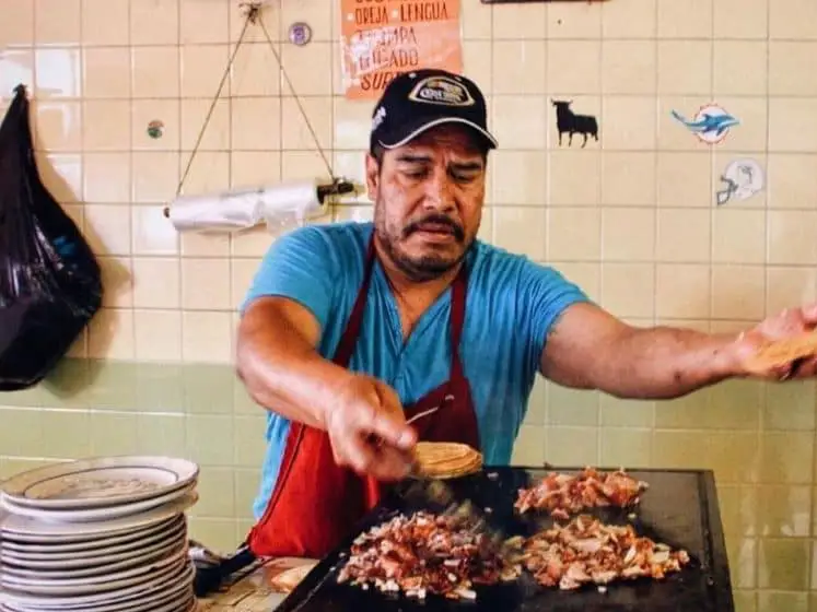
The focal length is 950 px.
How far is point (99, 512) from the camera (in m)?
1.140
